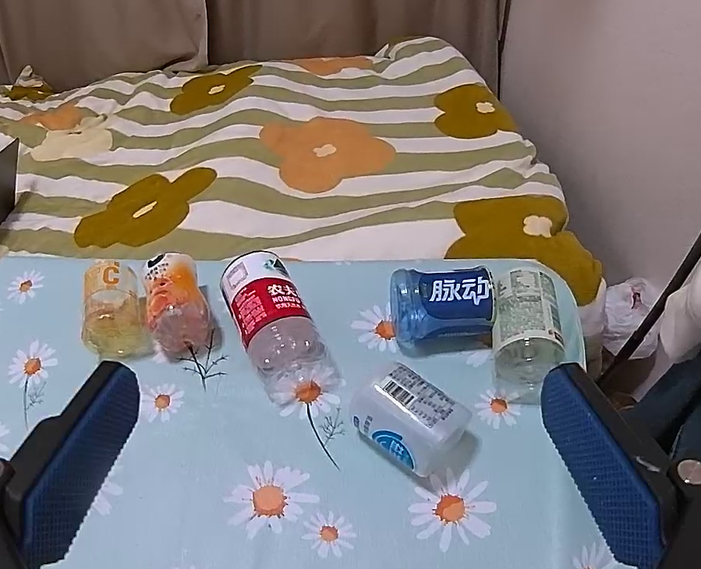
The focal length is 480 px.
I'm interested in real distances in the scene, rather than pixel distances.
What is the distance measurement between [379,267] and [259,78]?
92.8cm

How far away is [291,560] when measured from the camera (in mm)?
300

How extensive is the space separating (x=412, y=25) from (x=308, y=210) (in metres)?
1.020

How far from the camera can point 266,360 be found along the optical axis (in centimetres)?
39.3

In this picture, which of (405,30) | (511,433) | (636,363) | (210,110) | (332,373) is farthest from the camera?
(405,30)

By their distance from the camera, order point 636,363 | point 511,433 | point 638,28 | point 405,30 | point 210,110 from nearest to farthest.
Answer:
point 511,433
point 638,28
point 636,363
point 210,110
point 405,30

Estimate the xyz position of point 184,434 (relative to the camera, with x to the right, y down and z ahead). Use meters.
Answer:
(-0.137, 0.128, 0.371)

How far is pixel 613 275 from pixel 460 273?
68.6cm

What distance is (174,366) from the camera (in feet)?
1.372

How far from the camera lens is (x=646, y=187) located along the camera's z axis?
2.526 feet

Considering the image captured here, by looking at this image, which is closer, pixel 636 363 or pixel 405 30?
pixel 636 363

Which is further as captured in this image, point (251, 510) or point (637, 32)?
point (637, 32)

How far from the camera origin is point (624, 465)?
0.247 ft

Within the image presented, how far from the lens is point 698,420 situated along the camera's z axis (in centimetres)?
27.1

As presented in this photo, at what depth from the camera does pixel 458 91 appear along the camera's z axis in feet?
3.755

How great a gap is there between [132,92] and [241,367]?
1.226 m

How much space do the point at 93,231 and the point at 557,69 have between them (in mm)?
1151

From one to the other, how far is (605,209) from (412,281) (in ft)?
2.434

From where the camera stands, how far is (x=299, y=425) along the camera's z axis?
1.250 ft

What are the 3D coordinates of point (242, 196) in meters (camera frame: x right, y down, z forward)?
(-0.199, -0.162, 0.858)

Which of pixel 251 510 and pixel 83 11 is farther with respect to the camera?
pixel 83 11

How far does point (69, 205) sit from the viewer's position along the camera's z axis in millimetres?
916

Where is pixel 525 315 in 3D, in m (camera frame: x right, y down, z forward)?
(0.145, 0.028, 0.378)
